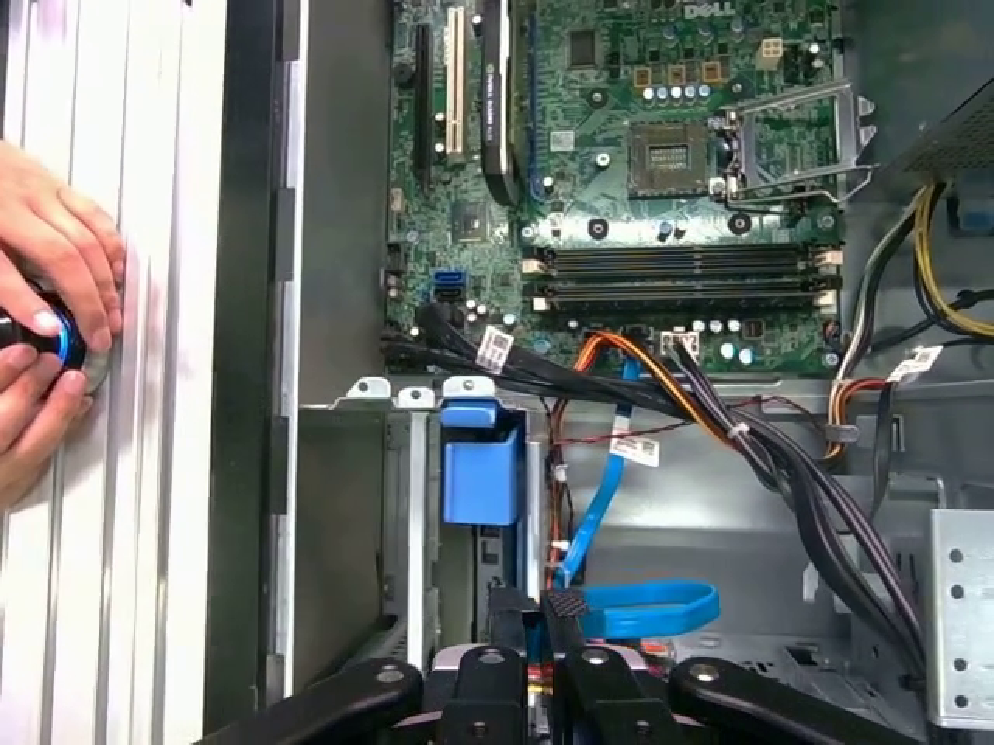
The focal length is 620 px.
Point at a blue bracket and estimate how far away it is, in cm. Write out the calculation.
Position in the image: (482, 433)
Opposite edges: (481, 399), (481, 523)
Apparent size = 523 − 399 = 124 px
Real size ≈ 4.0 cm
Depth = focal length × real size / apparent size = 620 × 4.0 / 124 = 20.0 cm
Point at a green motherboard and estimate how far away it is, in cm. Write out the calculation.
Position in the image: (623, 233)
Opposite edges: (392, 172), (836, 188)
Apparent size = √((836 − 392)² + (188 − 172)²) = 444 px
Real size ≈ 24.0 cm
Depth = focal length × real size / apparent size = 620 × 24.0 / 444 = 33.5 cm
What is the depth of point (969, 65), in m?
0.222
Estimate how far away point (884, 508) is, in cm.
25.6
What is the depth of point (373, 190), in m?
0.330
